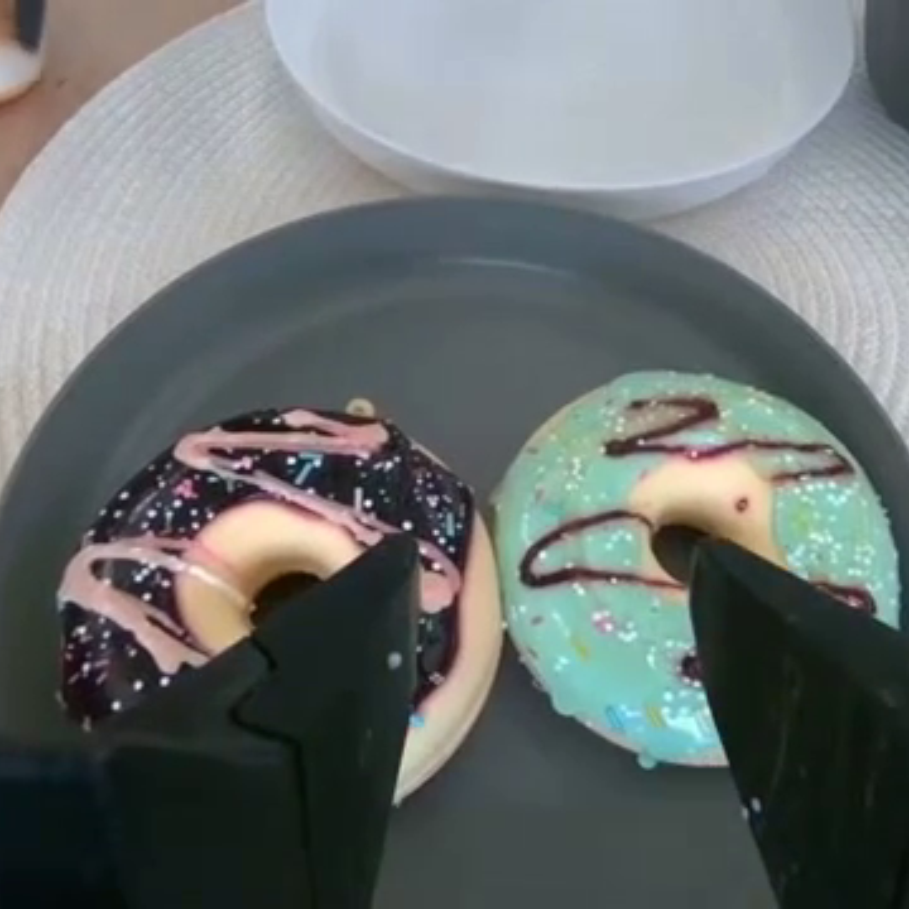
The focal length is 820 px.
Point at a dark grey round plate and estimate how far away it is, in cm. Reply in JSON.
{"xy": [448, 306], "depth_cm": 22.0}
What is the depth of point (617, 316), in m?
0.22
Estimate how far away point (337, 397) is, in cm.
20.3
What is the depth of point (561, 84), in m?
0.28
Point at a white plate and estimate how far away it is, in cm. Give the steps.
Location: (604, 104)
Edges: (314, 108), (829, 108)
Size in the image = 829 - 314 = 515 px
Real size ≈ 15.7 cm
Distance from the camera = focal length · real size / size in the image = 820 · 15.7 / 515 = 25.0 cm
